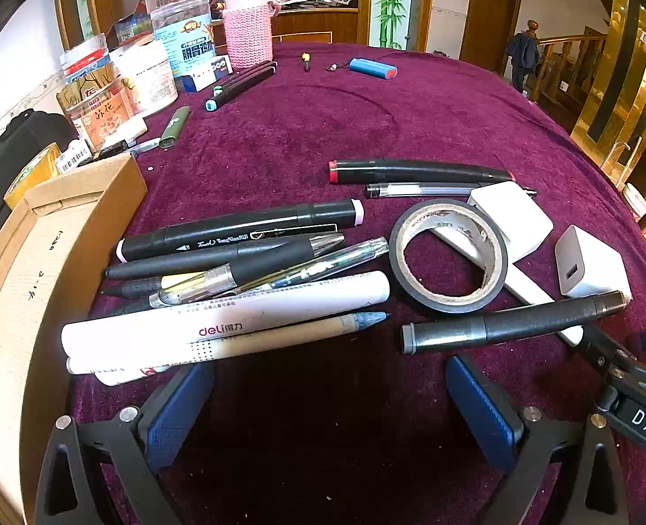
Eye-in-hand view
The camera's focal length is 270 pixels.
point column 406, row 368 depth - 10.8 cm
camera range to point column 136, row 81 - 23.8 cm
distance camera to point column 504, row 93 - 34.7 cm
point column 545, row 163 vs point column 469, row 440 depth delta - 12.8 cm
